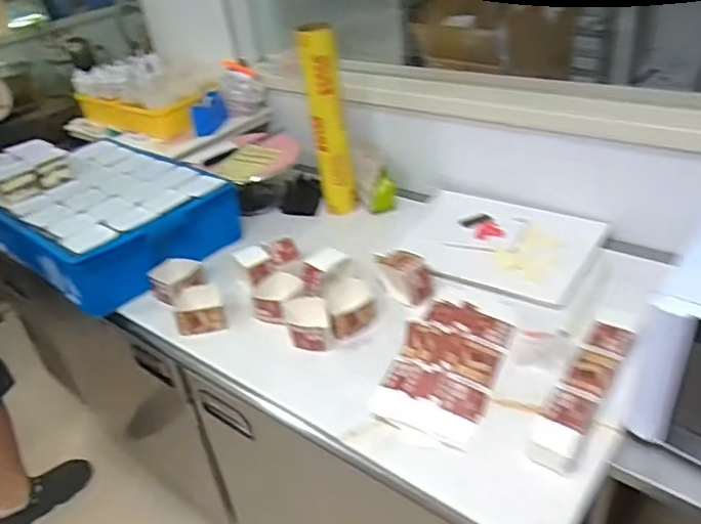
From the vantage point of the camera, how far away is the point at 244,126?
1837 mm

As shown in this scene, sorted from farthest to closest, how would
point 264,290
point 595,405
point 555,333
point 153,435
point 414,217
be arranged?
point 153,435 > point 414,217 > point 264,290 > point 555,333 > point 595,405

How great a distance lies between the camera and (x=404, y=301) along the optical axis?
119.1cm

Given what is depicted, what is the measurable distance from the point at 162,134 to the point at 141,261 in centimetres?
55.0

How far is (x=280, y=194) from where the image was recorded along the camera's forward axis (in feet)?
5.364

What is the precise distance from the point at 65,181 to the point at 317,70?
2.347 feet

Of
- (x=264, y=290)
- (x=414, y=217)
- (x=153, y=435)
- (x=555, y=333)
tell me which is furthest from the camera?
(x=153, y=435)

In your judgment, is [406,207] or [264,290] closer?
[264,290]

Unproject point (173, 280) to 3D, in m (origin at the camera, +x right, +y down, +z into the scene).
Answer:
(-0.385, 0.041, 1.288)

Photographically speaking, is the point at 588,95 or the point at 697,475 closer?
the point at 697,475

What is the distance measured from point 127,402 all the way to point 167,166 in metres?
0.966

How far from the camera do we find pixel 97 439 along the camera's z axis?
80.64 inches

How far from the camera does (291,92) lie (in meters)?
1.789

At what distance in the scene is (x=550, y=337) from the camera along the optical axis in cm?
102.4

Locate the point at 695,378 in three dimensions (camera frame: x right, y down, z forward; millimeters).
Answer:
(527, 178, 902)

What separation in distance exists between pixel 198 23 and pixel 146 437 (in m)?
1.368

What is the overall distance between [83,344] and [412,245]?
1300 mm

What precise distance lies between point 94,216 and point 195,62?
66.8cm

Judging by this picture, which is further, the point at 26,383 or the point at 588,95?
the point at 26,383

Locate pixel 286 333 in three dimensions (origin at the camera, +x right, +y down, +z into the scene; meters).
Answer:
(-0.125, 0.139, 1.153)

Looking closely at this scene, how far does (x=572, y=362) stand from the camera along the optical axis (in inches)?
37.51

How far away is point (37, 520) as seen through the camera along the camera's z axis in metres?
1.842

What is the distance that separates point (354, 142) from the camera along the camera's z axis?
4.775 ft
